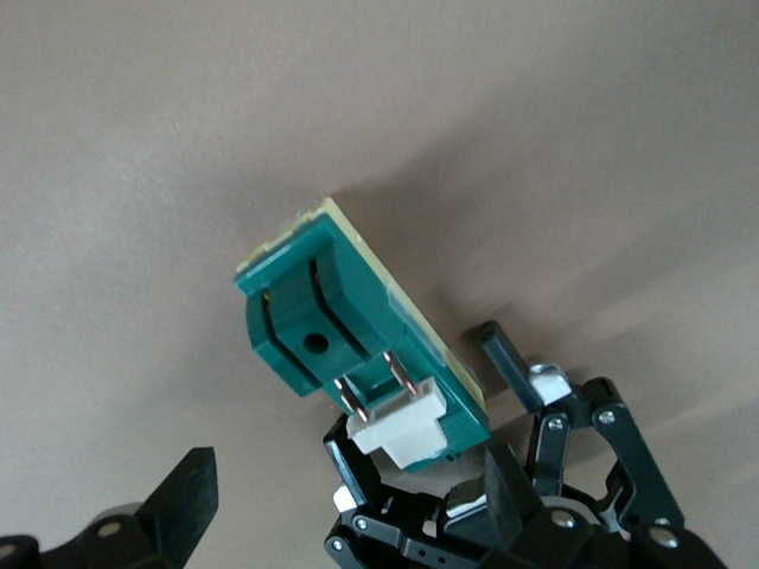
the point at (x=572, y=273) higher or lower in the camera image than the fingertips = higher
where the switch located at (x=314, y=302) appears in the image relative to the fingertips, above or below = above
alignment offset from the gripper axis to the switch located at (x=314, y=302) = left: 1.1 centimeters; up: 5.6 centimeters
